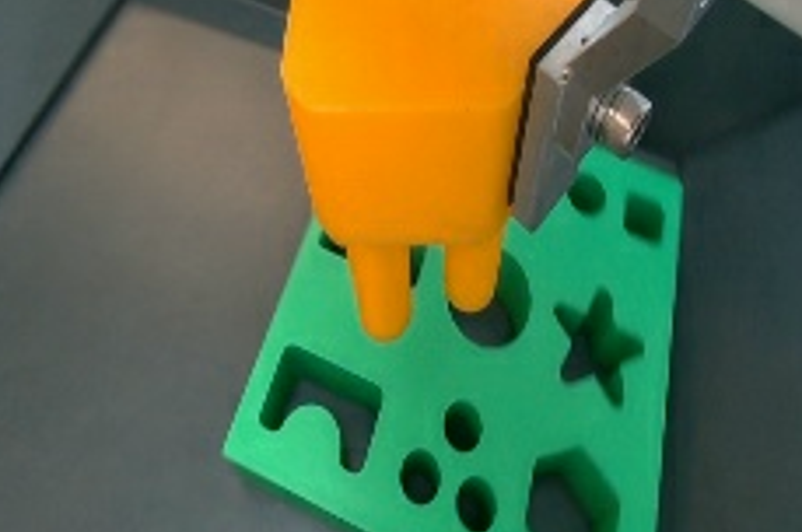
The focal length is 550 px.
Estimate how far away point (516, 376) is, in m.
0.319
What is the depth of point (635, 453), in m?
0.305
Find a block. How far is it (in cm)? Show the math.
Position in the image: (509, 453)
Endpoints: (256, 370), (664, 403)
Span in the image = sqrt((664 - 256)^2 + (403 - 370)^2) = 409 px
True span: about 23.7 cm
Distance = focal length * true span / span in the image = 550 * 23.7 / 409 = 31.9 cm
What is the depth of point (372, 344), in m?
0.321
